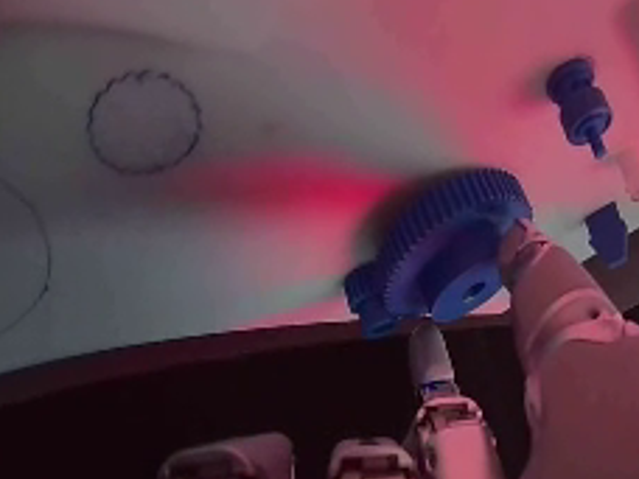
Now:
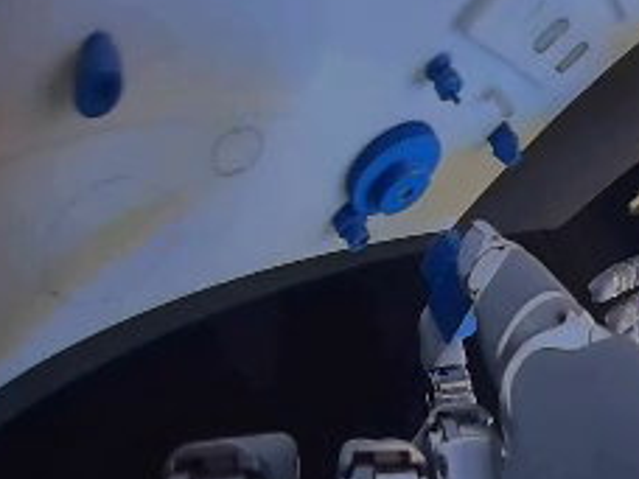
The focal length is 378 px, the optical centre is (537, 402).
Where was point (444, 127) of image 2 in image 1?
[539, 191]
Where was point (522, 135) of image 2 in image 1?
[628, 230]
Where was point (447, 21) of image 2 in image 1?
[613, 0]
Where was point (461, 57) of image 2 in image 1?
[611, 76]
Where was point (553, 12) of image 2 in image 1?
out of view
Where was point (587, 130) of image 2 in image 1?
out of view
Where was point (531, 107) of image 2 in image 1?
out of view
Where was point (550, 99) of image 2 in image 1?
out of view
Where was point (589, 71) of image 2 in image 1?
out of view
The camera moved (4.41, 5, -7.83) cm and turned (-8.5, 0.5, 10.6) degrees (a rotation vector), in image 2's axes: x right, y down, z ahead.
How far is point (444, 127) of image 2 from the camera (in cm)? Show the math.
In image 1: (539, 191)
Lens distortion: too large to triangulate
Depth ≈ 21.1 cm
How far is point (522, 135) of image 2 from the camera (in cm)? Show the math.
In image 1: (628, 230)
Lens distortion: too large to triangulate
Depth ≈ 28.9 cm
